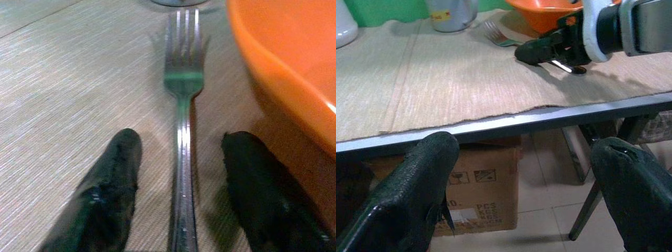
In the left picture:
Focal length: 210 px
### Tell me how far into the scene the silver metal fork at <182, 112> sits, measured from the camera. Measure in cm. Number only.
11.1

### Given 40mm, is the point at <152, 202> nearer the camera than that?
no

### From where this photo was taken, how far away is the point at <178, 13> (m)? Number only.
0.160

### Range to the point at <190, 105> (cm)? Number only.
11.7

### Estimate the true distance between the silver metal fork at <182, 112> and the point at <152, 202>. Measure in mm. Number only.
47

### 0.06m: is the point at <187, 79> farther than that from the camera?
yes

